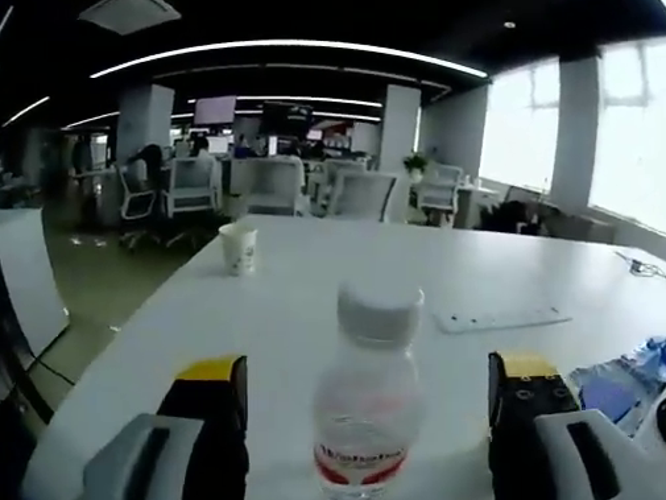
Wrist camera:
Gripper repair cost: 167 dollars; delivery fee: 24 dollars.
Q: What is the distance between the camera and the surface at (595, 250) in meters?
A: approximately 0.84m
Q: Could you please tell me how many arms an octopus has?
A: An octopus has eight arms.
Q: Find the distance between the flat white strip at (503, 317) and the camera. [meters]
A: approximately 0.39m
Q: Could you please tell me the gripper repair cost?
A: The gripper repair cost is 167 dollars.
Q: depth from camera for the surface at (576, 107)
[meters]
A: approximately 1.82m
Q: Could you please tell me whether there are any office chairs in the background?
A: Yes, there are several.
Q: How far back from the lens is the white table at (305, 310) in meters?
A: approximately 0.40m
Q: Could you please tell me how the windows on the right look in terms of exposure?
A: The windows look very bright and overexposed compared with the dark ceiling.
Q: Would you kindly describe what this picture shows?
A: A gripper with two black and yellow-tipped fingers is positioned around a clear plastic bottle with a white cap on a white table, with a paper cup nearby and an office with chairs in the background.
